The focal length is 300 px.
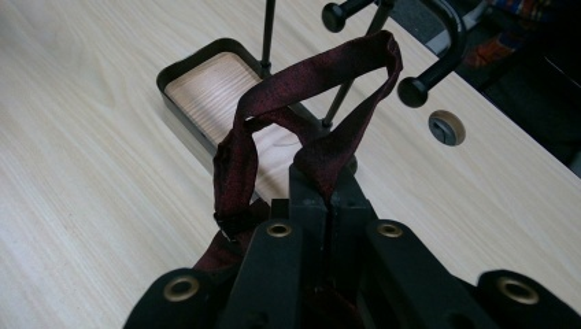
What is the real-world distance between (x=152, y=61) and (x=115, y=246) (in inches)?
7.82

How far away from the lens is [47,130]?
0.281m

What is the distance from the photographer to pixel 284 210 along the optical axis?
91 mm

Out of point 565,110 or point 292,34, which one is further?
point 565,110

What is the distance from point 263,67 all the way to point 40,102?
222mm

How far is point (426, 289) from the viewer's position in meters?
0.053

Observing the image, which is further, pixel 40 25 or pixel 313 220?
pixel 40 25

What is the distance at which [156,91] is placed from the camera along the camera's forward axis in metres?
0.315

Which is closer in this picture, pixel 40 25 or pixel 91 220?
pixel 91 220

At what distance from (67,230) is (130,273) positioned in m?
0.066

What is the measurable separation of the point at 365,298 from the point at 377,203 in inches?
9.65

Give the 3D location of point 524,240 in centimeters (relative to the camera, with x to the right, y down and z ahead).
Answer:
(25.3, 8.3, 32.0)

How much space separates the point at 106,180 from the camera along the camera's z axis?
0.893ft

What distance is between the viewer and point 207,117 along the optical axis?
0.994 ft

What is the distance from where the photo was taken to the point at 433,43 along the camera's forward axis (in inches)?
51.95

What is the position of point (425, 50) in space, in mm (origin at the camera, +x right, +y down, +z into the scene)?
(184, -155, 402)

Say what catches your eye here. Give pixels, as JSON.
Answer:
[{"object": "maroon strap", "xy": [302, 82]}]

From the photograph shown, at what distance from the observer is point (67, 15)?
1.087 ft
